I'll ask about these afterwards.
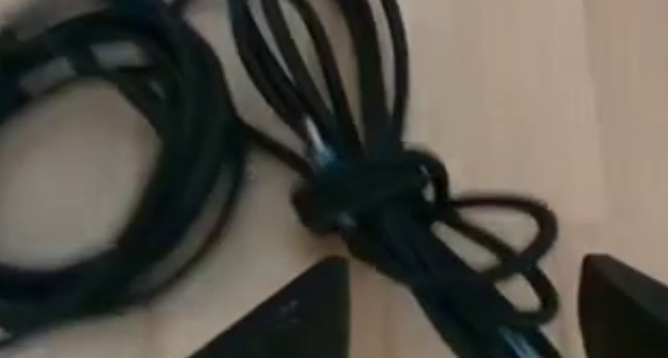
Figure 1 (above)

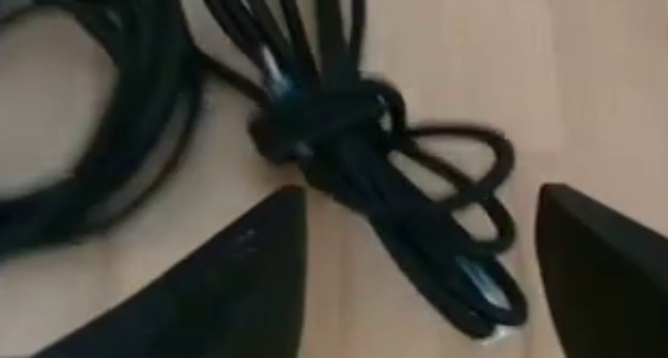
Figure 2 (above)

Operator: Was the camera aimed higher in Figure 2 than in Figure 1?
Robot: No
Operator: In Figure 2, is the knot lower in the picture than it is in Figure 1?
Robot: No
